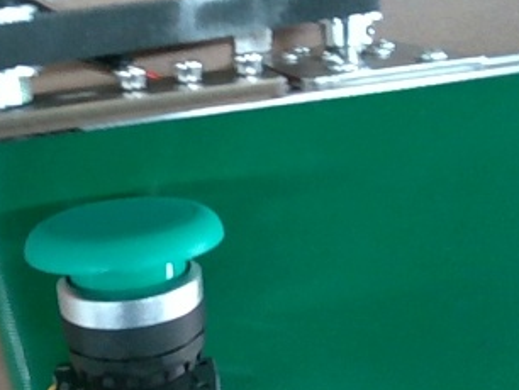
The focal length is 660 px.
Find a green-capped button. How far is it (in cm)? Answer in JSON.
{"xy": [117, 246], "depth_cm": 12.1}
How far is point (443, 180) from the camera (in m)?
0.173
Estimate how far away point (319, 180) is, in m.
0.166
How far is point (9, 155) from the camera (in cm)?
15.1
